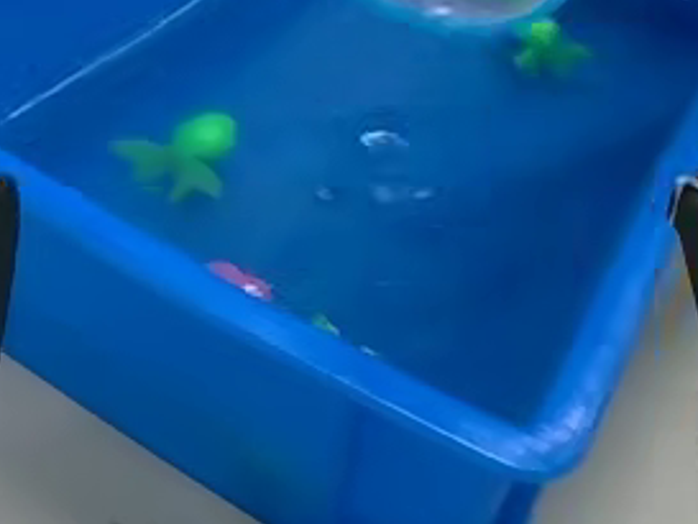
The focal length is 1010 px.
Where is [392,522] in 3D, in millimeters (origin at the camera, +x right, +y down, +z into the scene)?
(8, 51, 207)

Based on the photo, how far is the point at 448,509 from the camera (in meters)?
0.194

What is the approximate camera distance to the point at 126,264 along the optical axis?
0.623 feet

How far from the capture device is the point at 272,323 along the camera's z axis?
184mm

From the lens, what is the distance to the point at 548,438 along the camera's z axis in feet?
0.576

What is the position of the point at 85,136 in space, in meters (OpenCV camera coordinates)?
(-0.079, -0.038, 0.299)

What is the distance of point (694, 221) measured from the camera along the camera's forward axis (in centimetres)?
9.8

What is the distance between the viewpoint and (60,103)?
0.995 ft

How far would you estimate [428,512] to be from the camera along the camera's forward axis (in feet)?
0.651

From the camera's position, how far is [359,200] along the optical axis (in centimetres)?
29.6

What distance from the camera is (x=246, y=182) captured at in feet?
0.972
